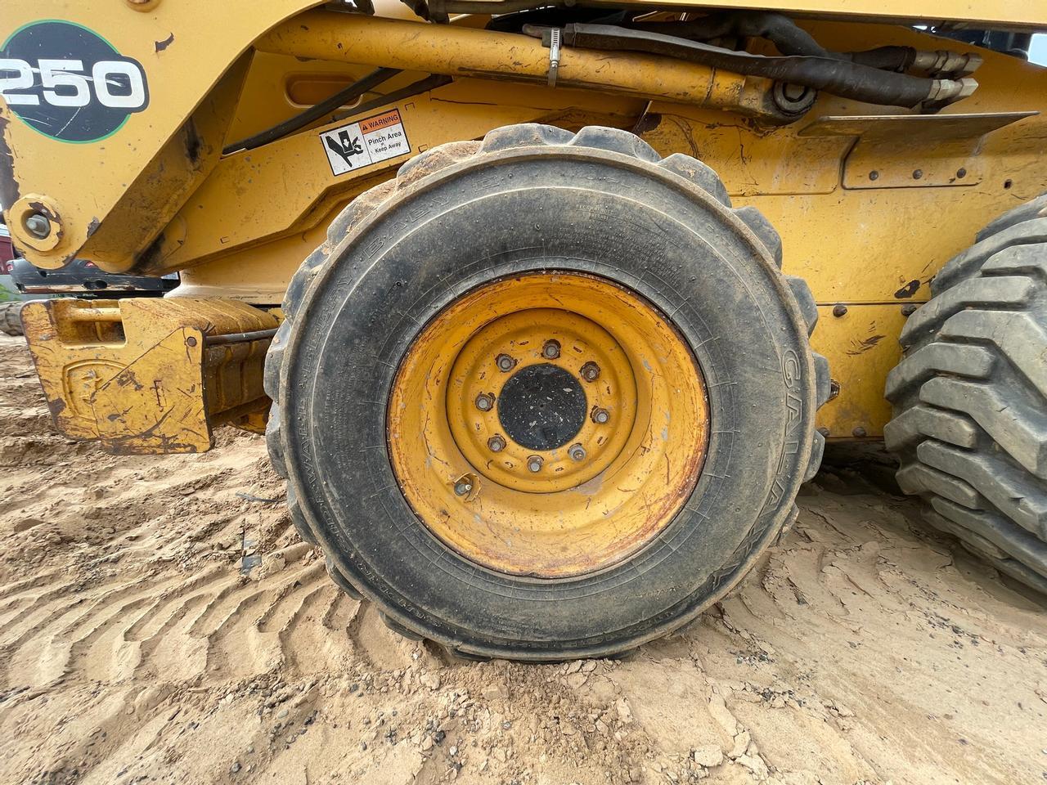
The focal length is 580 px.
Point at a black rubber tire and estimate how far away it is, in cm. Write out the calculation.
Pixel: (492, 242)
Edges: (270, 443), (815, 313)
Apparent span = √((815 - 270)² + (443 - 313)²) = 560 px
Real span ≈ 75.8 cm
Depth = focal length × real span / apparent span = 580 × 75.8 / 560 = 78.5 cm
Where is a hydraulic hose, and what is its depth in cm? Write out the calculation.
Pixel: (778, 65)
Edges: (527, 27), (969, 93)
Apparent span = √((969 - 527)² + (93 - 27)²) = 447 px
Real span ≈ 73.0 cm
Depth = focal length × real span / apparent span = 580 × 73.0 / 447 = 94.7 cm
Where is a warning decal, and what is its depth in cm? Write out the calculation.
Pixel: (366, 142)
Edges: (327, 155), (403, 130)
Apparent span = √((403 - 327)² + (155 - 130)²) = 80 px
Real span ≈ 15.3 cm
Depth = focal length × real span / apparent span = 580 × 15.3 / 80 = 110.9 cm
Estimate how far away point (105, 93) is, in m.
0.902
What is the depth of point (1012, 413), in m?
0.857
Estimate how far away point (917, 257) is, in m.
1.164
